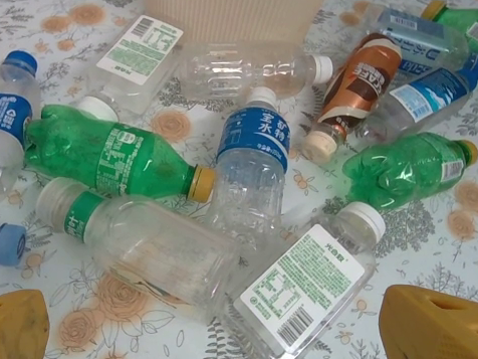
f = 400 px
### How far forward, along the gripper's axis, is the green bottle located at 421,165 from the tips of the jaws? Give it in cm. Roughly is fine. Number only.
25

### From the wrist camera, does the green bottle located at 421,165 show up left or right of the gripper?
right

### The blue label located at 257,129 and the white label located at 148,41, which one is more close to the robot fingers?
blue label

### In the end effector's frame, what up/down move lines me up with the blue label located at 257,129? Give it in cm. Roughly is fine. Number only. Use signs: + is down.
5

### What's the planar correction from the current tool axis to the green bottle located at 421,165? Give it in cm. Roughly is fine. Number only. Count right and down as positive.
[19, 8]

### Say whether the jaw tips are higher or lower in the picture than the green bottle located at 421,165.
lower

